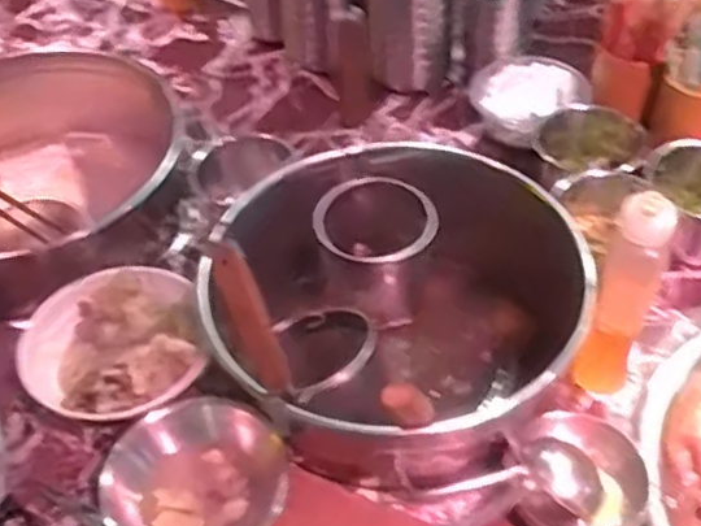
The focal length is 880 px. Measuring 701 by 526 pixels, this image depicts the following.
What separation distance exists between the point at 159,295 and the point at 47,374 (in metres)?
0.128

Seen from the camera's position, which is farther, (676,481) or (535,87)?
(535,87)

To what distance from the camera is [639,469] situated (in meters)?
0.723

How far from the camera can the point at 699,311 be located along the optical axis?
3.017ft

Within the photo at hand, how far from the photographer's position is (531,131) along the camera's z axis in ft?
3.446

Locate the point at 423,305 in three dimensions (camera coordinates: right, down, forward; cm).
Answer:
(8.3, 4.8, 99.3)

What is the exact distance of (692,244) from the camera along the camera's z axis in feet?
3.066

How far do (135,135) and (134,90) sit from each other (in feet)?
0.231

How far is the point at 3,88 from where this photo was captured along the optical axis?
110.9 cm

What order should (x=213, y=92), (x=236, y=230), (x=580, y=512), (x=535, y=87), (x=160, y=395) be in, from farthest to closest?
(x=213, y=92) > (x=535, y=87) > (x=236, y=230) > (x=160, y=395) > (x=580, y=512)

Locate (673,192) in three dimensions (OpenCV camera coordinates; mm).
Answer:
(373, -81, 1016)

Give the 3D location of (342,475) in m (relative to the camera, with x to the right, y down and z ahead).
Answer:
(-0.008, 0.189, 0.780)

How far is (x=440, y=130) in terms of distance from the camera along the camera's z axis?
113.4cm

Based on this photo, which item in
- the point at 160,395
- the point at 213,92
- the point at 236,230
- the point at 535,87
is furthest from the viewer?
the point at 213,92

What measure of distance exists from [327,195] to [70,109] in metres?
0.433

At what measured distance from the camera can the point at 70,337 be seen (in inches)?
33.70

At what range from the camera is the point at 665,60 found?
0.997 meters

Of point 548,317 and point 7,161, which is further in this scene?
point 7,161

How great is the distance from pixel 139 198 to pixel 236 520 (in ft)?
1.223

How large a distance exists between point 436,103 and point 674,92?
0.311 m

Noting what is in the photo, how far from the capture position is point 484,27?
3.729 ft

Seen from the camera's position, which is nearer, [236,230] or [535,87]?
[236,230]

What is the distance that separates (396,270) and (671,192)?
333 mm
